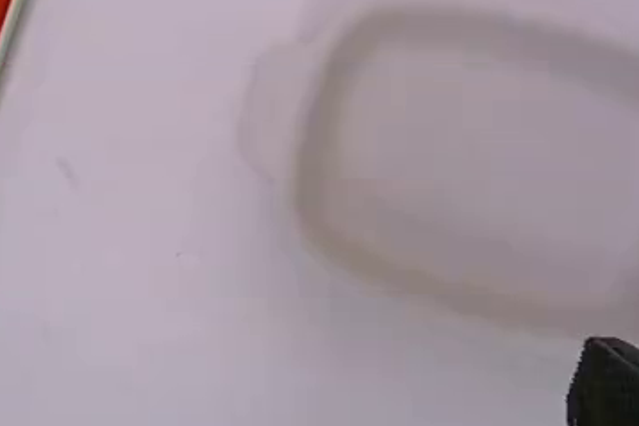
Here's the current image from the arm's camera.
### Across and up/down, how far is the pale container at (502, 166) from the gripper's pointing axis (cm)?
right: 12.8 centimetres and down: 9.3 centimetres

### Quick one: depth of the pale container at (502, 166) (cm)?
about 34.0 centimetres

